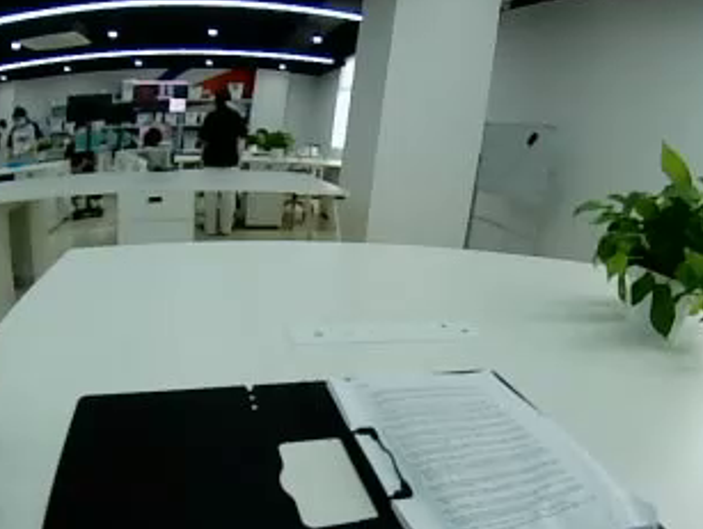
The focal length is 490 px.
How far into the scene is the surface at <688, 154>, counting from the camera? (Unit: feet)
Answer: 7.3 ft
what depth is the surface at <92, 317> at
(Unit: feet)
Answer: 2.1 ft
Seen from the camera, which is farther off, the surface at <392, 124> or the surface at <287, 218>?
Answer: The surface at <287, 218>
